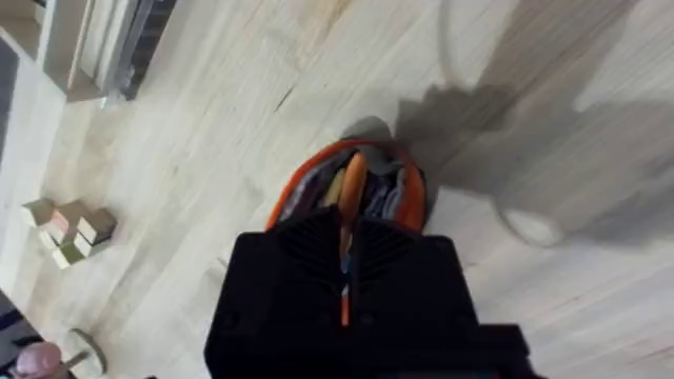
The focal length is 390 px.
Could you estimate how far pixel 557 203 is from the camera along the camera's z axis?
268 mm

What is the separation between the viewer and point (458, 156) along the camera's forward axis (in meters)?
0.29

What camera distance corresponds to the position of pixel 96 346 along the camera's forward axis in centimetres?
67.9

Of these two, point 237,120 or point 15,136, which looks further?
point 15,136

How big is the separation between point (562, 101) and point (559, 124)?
1.5 centimetres

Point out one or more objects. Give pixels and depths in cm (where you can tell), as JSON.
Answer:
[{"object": "bag", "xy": [405, 200], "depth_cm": 24.5}, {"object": "pen", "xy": [353, 183]}]

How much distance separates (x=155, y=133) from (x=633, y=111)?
0.43m

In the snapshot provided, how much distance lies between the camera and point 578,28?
23.0cm

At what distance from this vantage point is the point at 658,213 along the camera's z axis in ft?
0.80

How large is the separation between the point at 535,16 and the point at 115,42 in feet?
1.10

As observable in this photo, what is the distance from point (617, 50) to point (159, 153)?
42.3 cm

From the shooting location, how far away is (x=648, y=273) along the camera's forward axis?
0.26 metres

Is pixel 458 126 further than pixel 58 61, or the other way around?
pixel 58 61

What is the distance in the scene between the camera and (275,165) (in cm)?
36.6

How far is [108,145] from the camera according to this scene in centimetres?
46.8

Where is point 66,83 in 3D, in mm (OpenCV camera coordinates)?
(-249, -91, 348)

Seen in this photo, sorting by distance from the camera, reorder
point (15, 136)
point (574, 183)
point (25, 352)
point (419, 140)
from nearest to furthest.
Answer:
point (574, 183), point (419, 140), point (15, 136), point (25, 352)

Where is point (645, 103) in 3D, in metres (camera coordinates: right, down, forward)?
(0.180, -0.048, 0.229)
